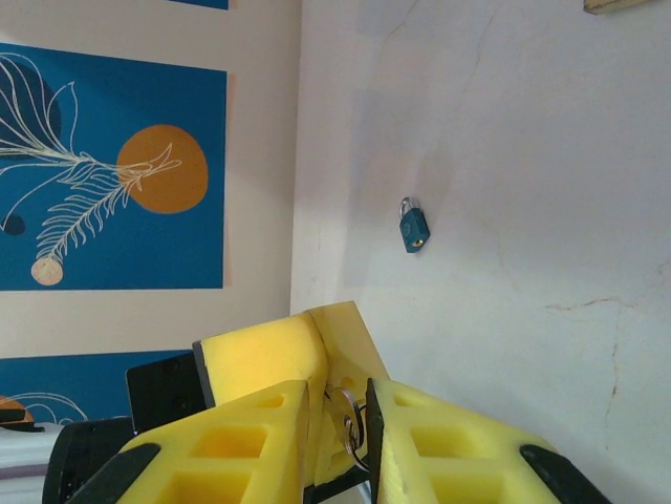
The z-distance from the camera to the small blue padlock at (414, 227) is 0.30 meters.
In this image, the depth of the spot at (565, 230) is roughly 0.18 meters.
The distance from the camera to the spot at (389, 254) is 0.36 meters.
The estimated depth of the spot at (170, 289) from the camera is 0.79 meters.
From the camera's viewpoint, the farther of the spot at (290, 210) and the spot at (523, 135) is the spot at (290, 210).
The camera is separated from the spot at (43, 228) by 0.72 meters.
From the lens, the spot at (232, 147) is about 0.78 meters away.
The spot at (43, 228) and the small blue padlock at (414, 227) sit about 0.71 meters from each other.
